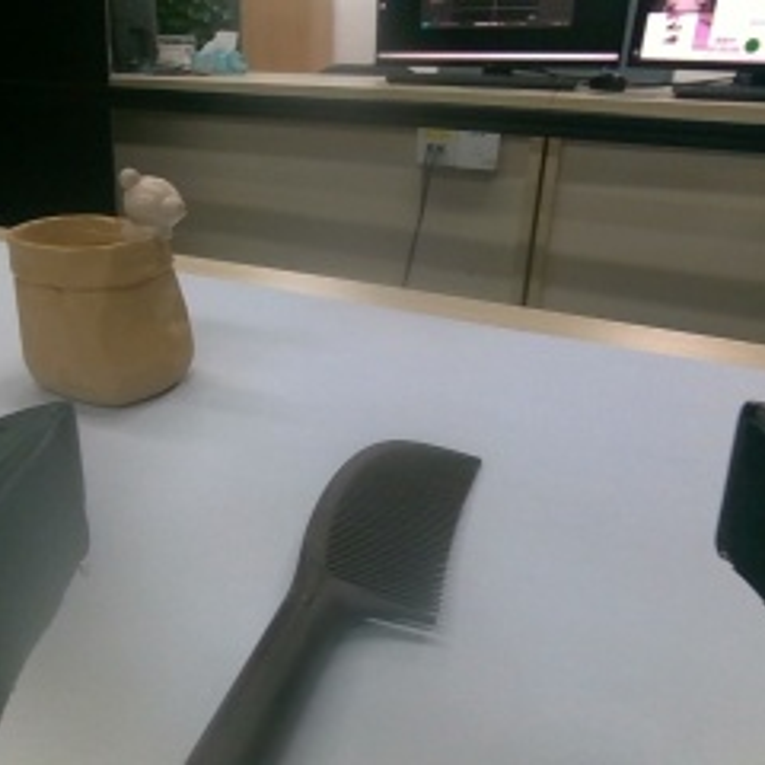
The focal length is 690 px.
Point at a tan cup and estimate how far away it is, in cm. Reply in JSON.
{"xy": [106, 329], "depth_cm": 31.7}
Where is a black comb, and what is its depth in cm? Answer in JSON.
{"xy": [387, 514], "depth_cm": 25.6}
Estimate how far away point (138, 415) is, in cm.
32.7
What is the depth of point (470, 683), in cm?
19.4
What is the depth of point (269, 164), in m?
1.669
